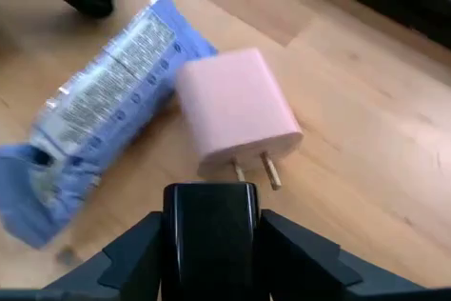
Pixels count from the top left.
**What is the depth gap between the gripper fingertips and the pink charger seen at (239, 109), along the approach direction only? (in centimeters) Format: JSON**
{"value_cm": 2.1}

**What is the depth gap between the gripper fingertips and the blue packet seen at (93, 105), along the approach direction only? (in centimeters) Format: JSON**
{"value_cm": 2.4}

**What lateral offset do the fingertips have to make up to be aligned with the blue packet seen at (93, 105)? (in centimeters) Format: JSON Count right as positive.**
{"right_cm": -4.6}

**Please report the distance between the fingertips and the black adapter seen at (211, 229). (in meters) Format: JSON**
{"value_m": 0.019}

